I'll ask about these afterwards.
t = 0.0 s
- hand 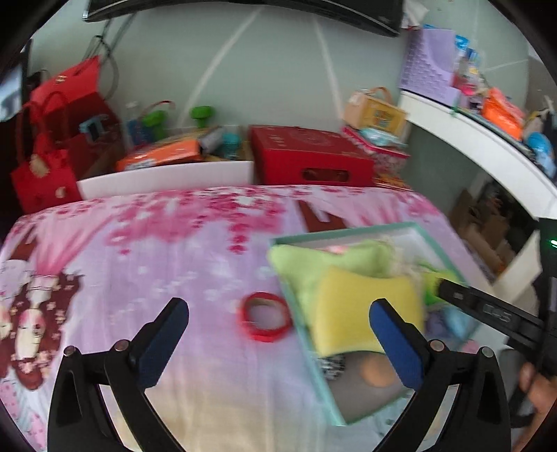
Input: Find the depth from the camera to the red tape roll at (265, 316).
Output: I'd estimate 8.7 inches.
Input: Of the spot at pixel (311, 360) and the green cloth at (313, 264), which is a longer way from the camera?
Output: The green cloth at (313, 264) lies farther out.
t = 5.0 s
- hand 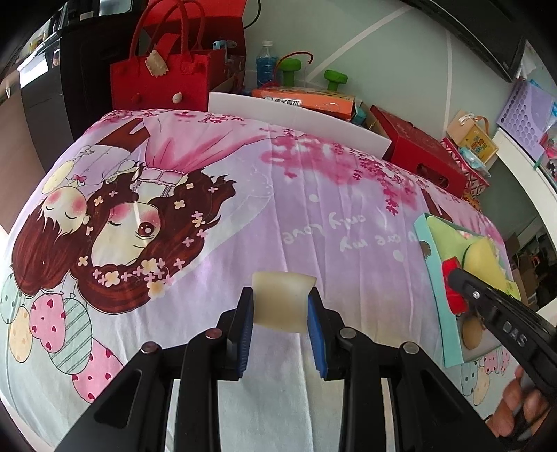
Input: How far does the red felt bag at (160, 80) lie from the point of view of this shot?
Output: Roughly 12.7 inches from the viewpoint.
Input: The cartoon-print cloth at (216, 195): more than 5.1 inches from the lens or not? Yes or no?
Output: yes
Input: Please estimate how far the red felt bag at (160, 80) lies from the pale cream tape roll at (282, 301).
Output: They're about 20.3 inches apart.
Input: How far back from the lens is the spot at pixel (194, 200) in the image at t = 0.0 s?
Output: The spot at pixel (194, 200) in the image at t = 0.0 s sits about 14.0 inches away.
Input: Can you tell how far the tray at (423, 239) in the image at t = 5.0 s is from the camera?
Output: That's 10.5 inches.
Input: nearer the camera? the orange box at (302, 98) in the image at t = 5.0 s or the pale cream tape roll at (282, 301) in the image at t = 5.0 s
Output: The pale cream tape roll is closer.
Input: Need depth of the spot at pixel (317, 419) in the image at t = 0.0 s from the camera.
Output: Approximately 5.6 inches.
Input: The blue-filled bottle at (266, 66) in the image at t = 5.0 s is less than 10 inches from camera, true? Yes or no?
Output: no
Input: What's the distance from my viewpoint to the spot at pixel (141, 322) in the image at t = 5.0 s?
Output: The depth is 5.4 inches.
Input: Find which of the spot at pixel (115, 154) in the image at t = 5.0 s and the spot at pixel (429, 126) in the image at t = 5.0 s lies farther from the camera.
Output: The spot at pixel (429, 126) in the image at t = 5.0 s is the farther one.
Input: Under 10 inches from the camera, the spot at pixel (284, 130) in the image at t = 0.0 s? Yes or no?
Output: no
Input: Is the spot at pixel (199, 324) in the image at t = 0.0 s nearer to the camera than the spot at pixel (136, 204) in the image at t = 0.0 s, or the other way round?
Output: The spot at pixel (199, 324) in the image at t = 0.0 s is in front.
